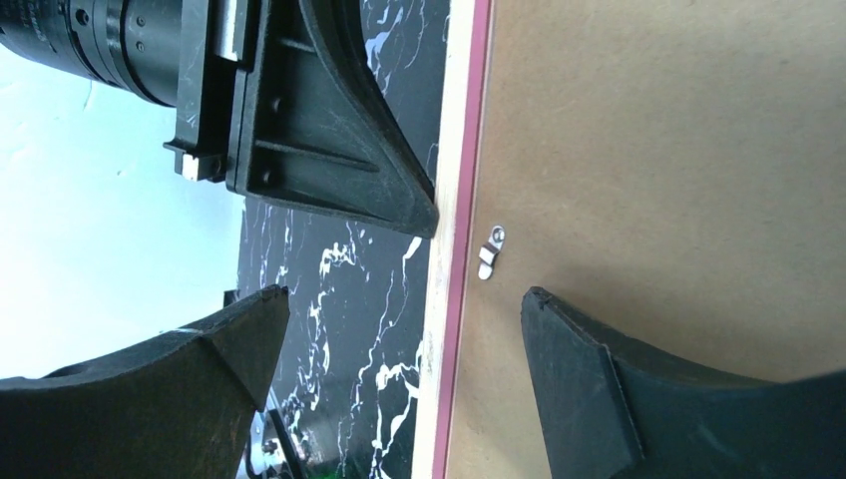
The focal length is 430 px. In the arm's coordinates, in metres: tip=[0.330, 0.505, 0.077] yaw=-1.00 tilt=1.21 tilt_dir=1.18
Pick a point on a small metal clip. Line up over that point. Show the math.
Small metal clip: pixel (489, 251)
Where the gripper would land: (491, 287)
Gap right in the image ≈ 0.001 m
Gap up in the image ≈ 0.015 m
Image right, in the arm's axes = (cos(yaw), sin(yaw)) = (cos(-1.00), sin(-1.00)) = (0.540, -0.841)
Image up, in the arm's axes = (-sin(yaw), cos(yaw)) = (0.841, 0.540)
Move = gap right · image right + gap up · image up = 0.001 · (0.540, -0.841) + 0.015 · (0.841, 0.540) = (0.013, 0.007) m
Target = tip + move = (0.330, 0.505) + (0.013, 0.007) = (0.343, 0.512) m
Length of the move = √(0.013² + 0.007²) = 0.015 m
Lined up before the move (within 0.02 m)? 0.015 < 0.02, so yes
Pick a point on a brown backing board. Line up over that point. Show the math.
Brown backing board: pixel (661, 180)
Where the gripper would land: (491, 287)
Gap right in the image ≈ 0.068 m
Gap up in the image ≈ 0.035 m
Image right, in the arm's axes = (cos(yaw), sin(yaw)) = (cos(-1.00), sin(-1.00)) = (0.540, -0.841)
Image up, in the arm's axes = (-sin(yaw), cos(yaw)) = (0.841, 0.540)
Move = gap right · image right + gap up · image up = 0.068 · (0.540, -0.841) + 0.035 · (0.841, 0.540) = (0.066, -0.038) m
Target = tip + move = (0.330, 0.505) + (0.066, -0.038) = (0.396, 0.467) m
Length of the move = √(0.066² + (-0.038)²) = 0.076 m
Lined up before the move (within 0.02 m)? 0.076 ≥ 0.02, so no
